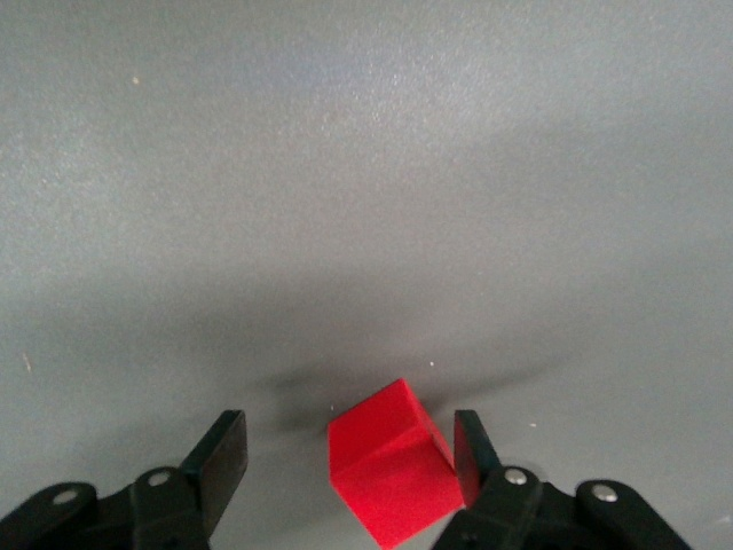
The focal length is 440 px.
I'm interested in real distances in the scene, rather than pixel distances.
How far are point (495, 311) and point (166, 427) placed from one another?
133 millimetres

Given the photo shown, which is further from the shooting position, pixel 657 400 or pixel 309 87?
pixel 657 400

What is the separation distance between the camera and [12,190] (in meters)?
0.144

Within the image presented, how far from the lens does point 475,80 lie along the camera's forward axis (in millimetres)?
155

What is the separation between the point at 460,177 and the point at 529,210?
0.097 ft

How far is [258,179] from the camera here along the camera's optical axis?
153 millimetres

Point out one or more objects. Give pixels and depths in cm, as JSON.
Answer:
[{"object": "red cube", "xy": [395, 461], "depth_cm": 14.1}]

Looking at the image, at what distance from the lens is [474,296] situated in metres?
0.170

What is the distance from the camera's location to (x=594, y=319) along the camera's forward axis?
0.178 m

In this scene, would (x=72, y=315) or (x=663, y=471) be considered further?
(x=663, y=471)

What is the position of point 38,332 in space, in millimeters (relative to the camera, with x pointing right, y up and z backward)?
(-116, -20, -154)

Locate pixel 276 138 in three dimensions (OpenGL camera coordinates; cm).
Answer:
(-3.2, 4.7, -15.1)

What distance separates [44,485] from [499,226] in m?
0.196

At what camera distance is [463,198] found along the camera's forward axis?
162 mm

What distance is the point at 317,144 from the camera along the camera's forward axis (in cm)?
15.3

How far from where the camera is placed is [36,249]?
0.488 ft

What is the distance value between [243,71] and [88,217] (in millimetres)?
72
